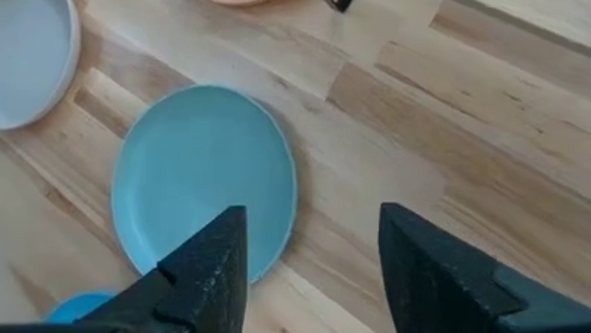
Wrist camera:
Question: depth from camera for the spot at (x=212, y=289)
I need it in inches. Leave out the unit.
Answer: 3

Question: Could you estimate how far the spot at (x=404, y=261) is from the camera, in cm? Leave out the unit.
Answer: 9

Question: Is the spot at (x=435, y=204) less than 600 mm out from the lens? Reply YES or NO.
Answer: YES

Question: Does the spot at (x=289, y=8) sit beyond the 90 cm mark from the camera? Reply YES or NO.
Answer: NO

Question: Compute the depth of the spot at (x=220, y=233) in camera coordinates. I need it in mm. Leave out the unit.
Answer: 88

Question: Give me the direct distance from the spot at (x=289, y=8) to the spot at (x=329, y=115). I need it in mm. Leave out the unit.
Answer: 105

